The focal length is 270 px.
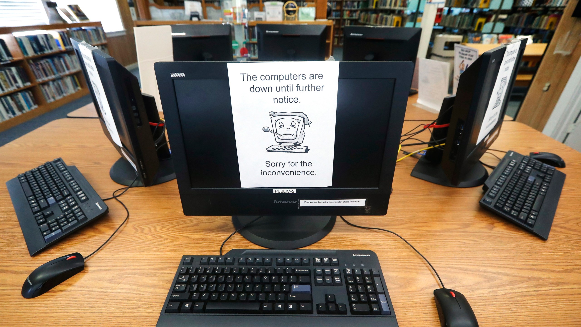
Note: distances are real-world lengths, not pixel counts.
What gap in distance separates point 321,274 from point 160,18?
5.50 metres

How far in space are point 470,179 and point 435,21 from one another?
554 cm

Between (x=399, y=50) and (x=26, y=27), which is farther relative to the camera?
(x=26, y=27)

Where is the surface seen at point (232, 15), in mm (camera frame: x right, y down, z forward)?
(-762, -1939, 3477)

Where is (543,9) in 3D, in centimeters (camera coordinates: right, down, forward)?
(386, -235, 405)

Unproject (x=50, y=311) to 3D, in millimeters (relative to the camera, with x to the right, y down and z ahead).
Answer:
(-489, 302, 541)

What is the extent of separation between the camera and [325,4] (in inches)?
155

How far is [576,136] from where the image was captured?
6.92ft

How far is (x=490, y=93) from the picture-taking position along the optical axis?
79 centimetres

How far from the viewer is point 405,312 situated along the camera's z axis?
54cm

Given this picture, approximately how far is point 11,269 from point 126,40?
626 centimetres

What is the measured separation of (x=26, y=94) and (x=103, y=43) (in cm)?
177

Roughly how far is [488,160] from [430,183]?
0.33 m

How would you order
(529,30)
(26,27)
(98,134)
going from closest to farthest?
(98,134) → (26,27) → (529,30)

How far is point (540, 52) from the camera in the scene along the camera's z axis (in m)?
3.36

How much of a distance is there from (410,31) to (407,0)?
16.4ft

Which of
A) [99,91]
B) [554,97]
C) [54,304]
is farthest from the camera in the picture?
[554,97]

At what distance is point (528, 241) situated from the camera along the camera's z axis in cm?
70

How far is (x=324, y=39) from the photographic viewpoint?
1690 millimetres

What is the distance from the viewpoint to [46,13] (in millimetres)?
3844

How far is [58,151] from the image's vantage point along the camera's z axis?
1.13 m

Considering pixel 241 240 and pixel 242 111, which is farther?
pixel 241 240

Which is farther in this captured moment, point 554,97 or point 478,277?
point 554,97
